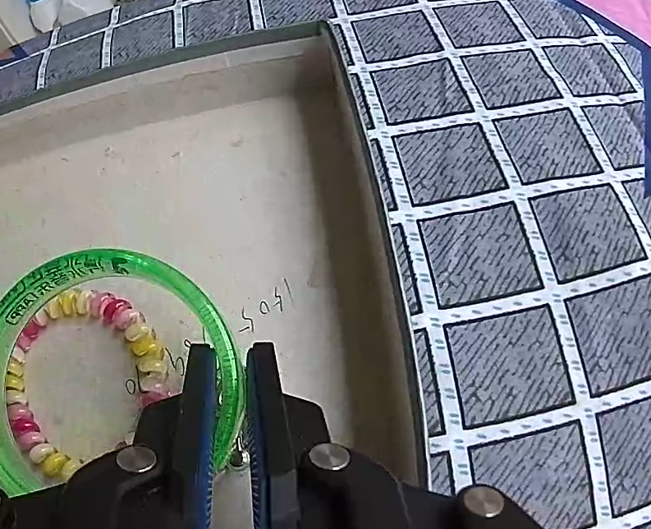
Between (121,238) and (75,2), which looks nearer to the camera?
(121,238)

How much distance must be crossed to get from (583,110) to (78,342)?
22.0 cm

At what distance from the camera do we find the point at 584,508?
0.409 feet

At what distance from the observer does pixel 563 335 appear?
150 millimetres

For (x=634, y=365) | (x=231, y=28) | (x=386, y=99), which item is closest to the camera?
(x=634, y=365)

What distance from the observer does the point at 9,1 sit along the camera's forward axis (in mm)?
878

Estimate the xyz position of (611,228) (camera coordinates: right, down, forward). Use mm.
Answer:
(105, -11, 162)

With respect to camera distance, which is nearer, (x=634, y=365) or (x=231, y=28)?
(x=634, y=365)

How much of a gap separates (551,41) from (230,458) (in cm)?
22.3

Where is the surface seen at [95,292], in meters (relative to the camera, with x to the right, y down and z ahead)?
(-0.080, 0.010, 0.163)

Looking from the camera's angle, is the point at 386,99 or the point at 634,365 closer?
the point at 634,365

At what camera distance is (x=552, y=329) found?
152 mm

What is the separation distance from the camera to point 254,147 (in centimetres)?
19.5

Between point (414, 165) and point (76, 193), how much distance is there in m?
0.140

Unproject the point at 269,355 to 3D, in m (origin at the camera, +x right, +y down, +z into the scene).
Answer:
(-0.012, 0.020, 0.110)

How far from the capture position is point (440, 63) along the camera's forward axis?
20.9cm

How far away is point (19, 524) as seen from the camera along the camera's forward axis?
0.188 ft

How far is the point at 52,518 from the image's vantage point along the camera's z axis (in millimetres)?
60

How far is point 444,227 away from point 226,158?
88mm

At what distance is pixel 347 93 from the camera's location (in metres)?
0.164

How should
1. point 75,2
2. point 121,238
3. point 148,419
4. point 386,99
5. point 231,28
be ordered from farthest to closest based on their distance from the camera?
point 75,2 > point 231,28 > point 386,99 > point 121,238 > point 148,419

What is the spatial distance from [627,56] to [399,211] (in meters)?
0.151

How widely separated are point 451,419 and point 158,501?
0.320ft
